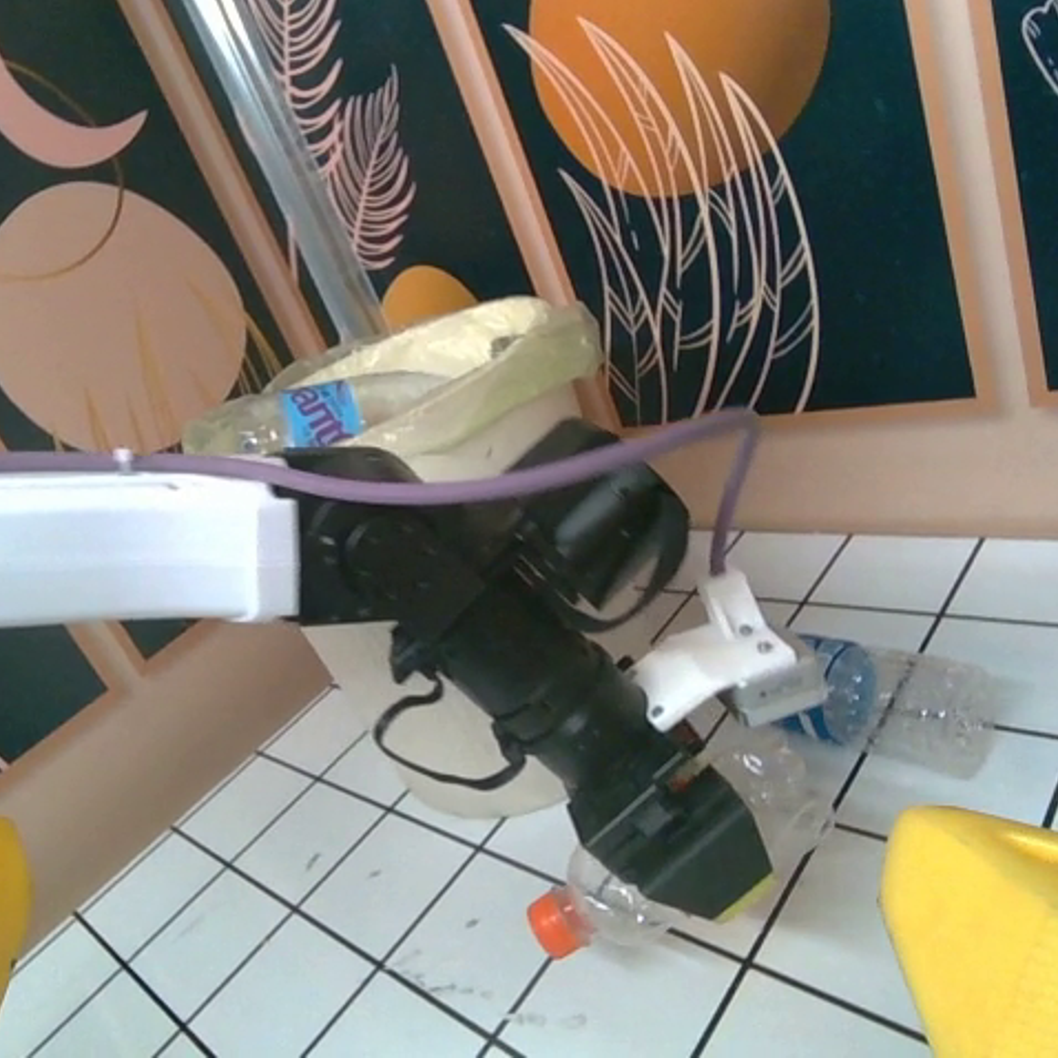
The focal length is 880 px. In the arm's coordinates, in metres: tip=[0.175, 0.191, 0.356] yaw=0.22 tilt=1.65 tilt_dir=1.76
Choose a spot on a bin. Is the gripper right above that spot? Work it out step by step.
Bin: at (457, 384)
Where the gripper would land: below the picture
Error right in the picture ≈ -0.007 m
Error up in the picture ≈ 0.402 m
Picture right, in the arm's axes = (cos(yaw), sin(yaw)) = (cos(0.22), sin(0.22)) = (0.976, 0.218)
Picture up, in the arm's axes = (-sin(yaw), cos(yaw)) = (-0.218, 0.976)
Move = error right * picture right + error up * picture up = -0.007 * (0.976, 0.218) + 0.402 * (-0.218, 0.976) = (-0.094, 0.391) m
Goal = tip + move = (0.175, 0.191) + (-0.094, 0.391) = (0.081, 0.582) m
Distance to move = sqrt((-0.094)^2 + 0.391^2) = 0.402 m
Lined up (within 0.02 m)? 0.402 >= 0.02, so no
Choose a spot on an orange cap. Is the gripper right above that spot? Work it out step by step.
Orange cap: at (552, 921)
Where the gripper would land: below the picture
Error right in the picture ≈ -0.061 m
Error up in the picture ≈ 0.256 m
Picture right, in the arm's axes = (cos(yaw), sin(yaw)) = (cos(0.22), sin(0.22)) = (0.976, 0.218)
Picture up, in the arm's axes = (-sin(yaw), cos(yaw)) = (-0.218, 0.976)
Move = error right * picture right + error up * picture up = -0.061 * (0.976, 0.218) + 0.256 * (-0.218, 0.976) = (-0.115, 0.237) m
Goal = tip + move = (0.175, 0.191) + (-0.115, 0.237) = (0.060, 0.428) m
Distance to move = sqrt((-0.115)^2 + 0.237^2) = 0.263 m
Lined up (within 0.02 m)? 0.263 >= 0.02, so no
